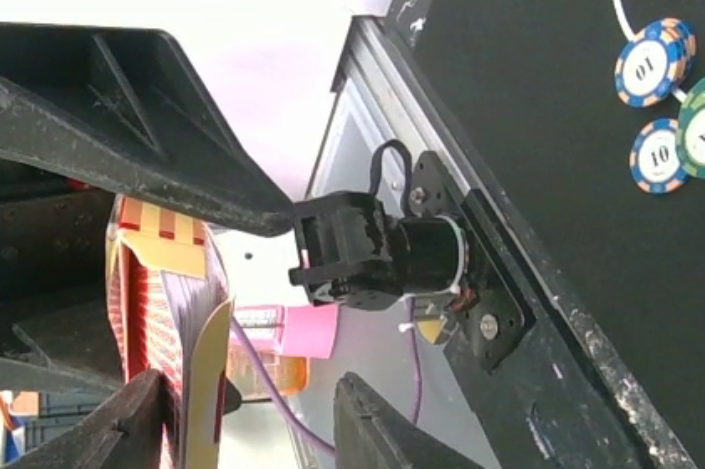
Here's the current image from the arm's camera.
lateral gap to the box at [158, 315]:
Left by 2 cm.
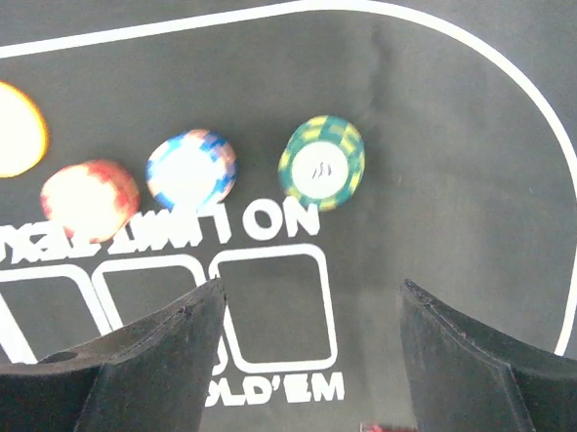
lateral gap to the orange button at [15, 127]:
Left by 16 cm.
